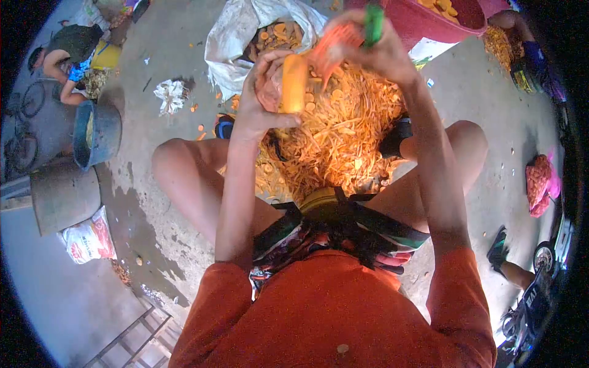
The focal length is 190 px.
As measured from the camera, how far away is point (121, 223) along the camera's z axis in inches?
43.78

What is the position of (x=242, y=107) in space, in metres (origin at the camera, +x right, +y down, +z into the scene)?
(-0.066, -0.114, 0.260)

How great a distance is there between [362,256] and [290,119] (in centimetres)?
31.3

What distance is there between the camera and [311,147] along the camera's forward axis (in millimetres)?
664

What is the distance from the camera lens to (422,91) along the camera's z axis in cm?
19.3

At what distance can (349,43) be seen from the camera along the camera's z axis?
0.19 m

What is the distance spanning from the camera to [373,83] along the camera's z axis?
0.58 meters

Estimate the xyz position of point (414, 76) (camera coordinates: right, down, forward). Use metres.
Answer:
(0.172, -0.147, 0.182)

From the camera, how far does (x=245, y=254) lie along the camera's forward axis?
1.042 ft

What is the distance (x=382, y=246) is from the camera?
356mm

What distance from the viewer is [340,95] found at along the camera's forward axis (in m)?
0.51

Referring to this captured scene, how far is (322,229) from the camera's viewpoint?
43.0 cm

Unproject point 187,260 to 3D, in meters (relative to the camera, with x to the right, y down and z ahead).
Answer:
(-0.648, 0.493, 1.030)

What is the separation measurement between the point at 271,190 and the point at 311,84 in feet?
1.56
